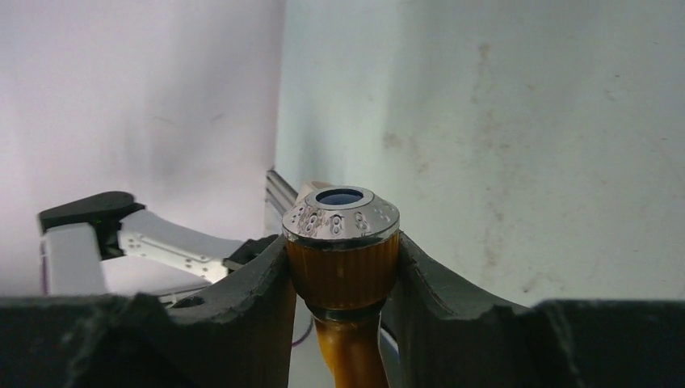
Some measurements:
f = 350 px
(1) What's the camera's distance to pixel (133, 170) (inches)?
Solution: 27.0 in
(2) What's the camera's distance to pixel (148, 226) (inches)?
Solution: 20.9 in
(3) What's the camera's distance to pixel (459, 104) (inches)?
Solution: 12.3 in
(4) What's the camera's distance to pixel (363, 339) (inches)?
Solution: 4.5 in
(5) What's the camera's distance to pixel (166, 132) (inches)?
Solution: 27.1 in
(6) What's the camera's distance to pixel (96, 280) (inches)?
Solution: 16.5 in
